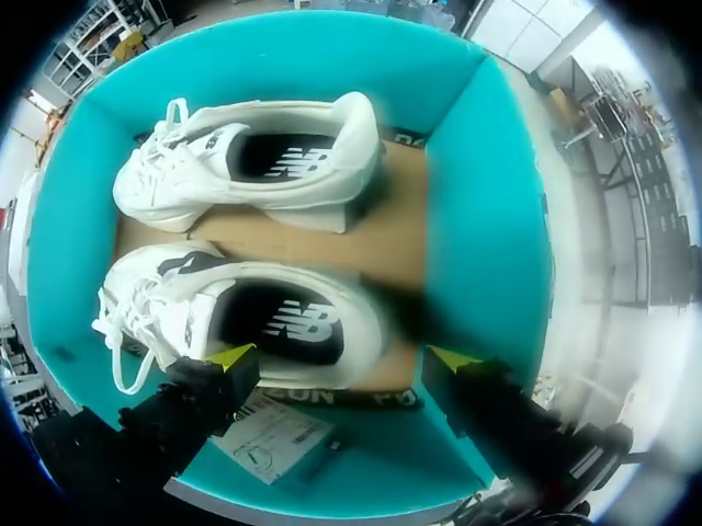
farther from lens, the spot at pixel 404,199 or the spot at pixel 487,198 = The spot at pixel 404,199
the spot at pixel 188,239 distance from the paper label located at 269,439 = 20.9 cm
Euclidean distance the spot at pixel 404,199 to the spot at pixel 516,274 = 14.8 cm
